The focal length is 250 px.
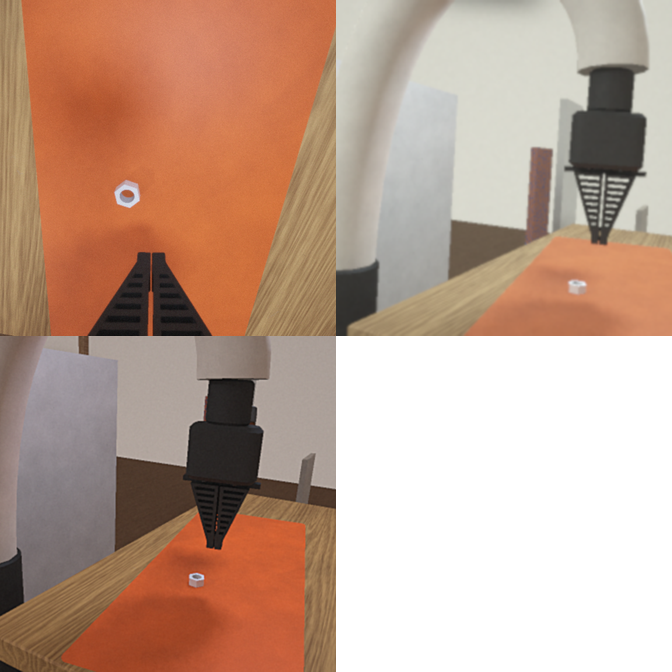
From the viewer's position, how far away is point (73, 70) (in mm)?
185

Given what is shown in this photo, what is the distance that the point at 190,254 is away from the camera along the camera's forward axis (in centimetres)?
24.8

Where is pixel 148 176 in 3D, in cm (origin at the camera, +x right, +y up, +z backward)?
(-1.8, -0.8, -21.7)

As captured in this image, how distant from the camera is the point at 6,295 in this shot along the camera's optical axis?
259 millimetres

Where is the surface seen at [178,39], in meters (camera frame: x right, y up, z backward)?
(0.007, 0.091, -0.181)

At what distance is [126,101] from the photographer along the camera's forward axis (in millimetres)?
194

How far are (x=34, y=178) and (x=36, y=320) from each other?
0.17 metres

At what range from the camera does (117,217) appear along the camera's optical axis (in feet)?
0.76

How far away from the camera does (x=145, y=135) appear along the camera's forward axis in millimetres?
204

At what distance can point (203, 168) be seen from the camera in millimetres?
217

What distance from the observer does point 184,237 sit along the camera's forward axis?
0.790ft

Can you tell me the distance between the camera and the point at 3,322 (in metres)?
0.27

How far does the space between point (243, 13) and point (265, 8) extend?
0.048 ft

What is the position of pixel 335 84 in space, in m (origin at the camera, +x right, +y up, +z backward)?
(0.123, 0.062, -0.198)
